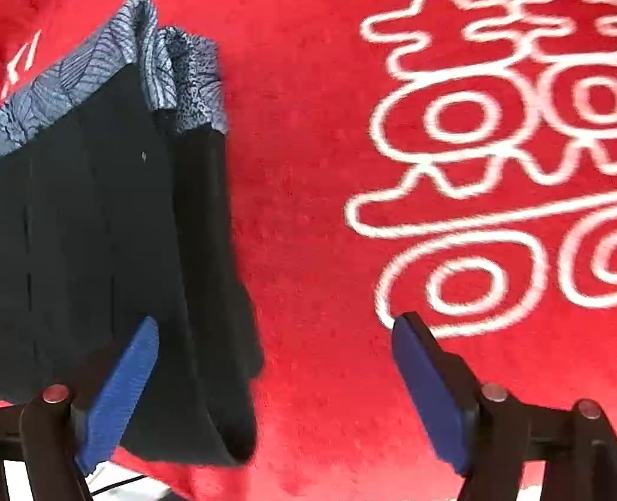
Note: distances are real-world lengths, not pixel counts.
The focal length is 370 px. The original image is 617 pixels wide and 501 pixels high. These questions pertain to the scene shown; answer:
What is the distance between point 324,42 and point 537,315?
5.88 inches

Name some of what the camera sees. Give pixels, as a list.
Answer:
- folded pants [85,257]

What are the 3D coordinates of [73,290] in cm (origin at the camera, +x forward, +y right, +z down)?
(12.5, -9.2, 1.7)

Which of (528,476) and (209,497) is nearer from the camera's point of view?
(528,476)

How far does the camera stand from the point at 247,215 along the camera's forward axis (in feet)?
0.542

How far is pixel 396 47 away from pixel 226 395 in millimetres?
156

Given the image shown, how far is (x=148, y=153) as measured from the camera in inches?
4.23

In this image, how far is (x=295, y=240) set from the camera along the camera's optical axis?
157mm

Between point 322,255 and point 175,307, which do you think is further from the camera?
point 322,255

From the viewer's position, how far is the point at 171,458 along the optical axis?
0.127m

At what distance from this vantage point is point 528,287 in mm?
128

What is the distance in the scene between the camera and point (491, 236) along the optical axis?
132 mm

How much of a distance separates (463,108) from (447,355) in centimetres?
9.8

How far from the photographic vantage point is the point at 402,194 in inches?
5.64

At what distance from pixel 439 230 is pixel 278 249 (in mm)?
68

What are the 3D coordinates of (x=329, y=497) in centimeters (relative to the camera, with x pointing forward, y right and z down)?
(16.6, 1.4, 13.1)

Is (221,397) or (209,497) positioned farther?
(209,497)

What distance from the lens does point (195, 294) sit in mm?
121
